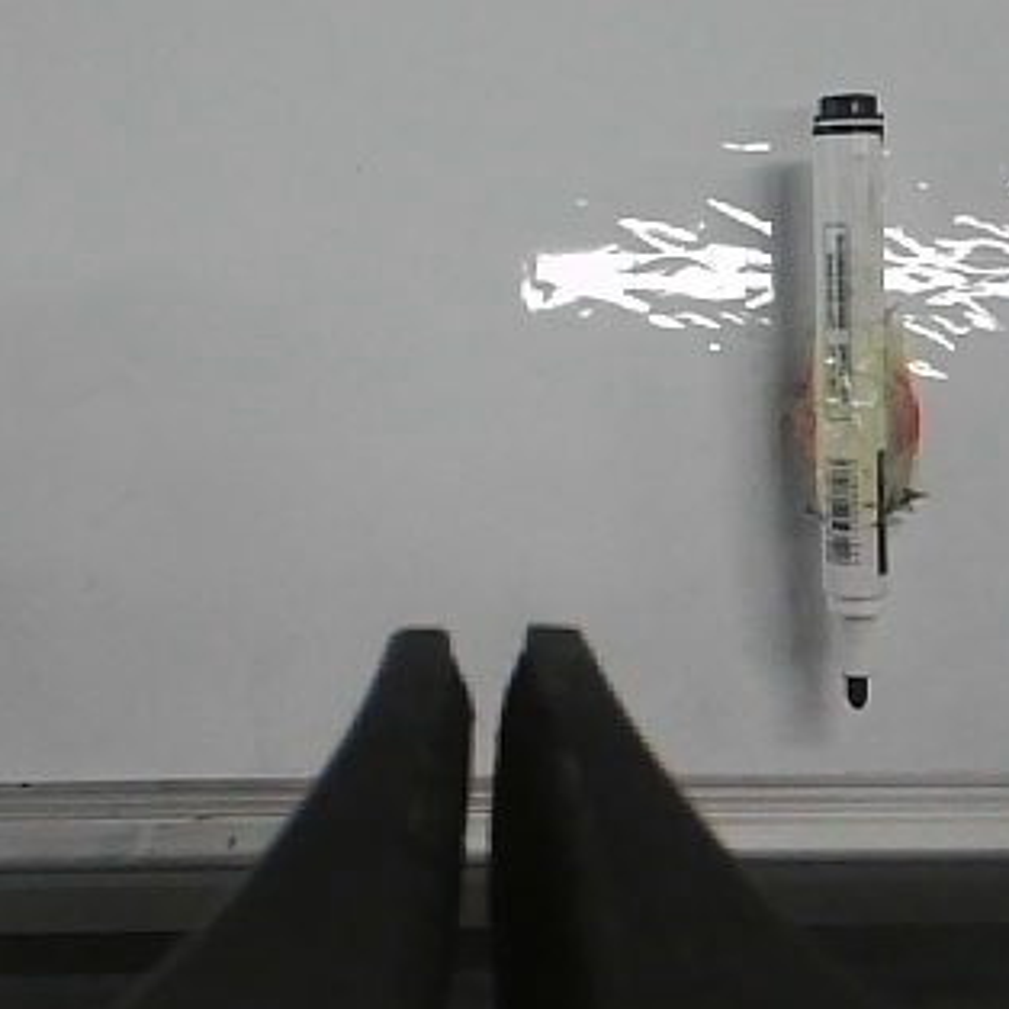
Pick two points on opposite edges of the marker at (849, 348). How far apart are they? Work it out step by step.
True size ~ 13.5 cm
Opposite edges: (844, 94), (858, 705)
Apparent size = sqrt((858 - 844)**2 + (705 - 94)**2) = 611 px
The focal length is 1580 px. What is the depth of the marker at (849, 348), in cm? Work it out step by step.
Distance = focal length * true size / apparent size = 1580 * 13.5 / 611 = 34.9 cm
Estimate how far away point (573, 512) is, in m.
0.370
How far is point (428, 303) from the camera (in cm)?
37.2
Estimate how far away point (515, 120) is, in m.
0.374
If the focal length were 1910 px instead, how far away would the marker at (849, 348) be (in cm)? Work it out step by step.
Distance = focal length * true size / apparent size = 1910 * 13.5 / 611 = 42.2 cm
